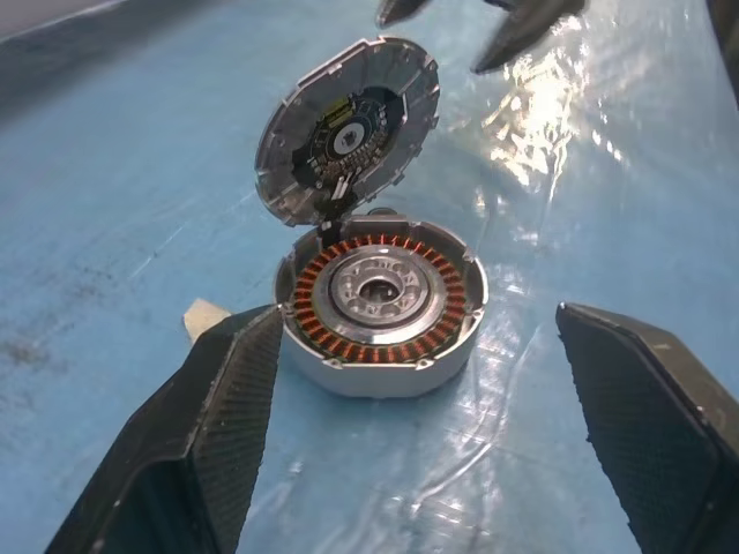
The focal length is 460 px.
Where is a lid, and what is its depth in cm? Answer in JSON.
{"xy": [342, 137], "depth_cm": 18.7}
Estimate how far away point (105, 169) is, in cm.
32.0
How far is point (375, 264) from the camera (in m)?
0.212
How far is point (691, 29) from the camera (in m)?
0.472
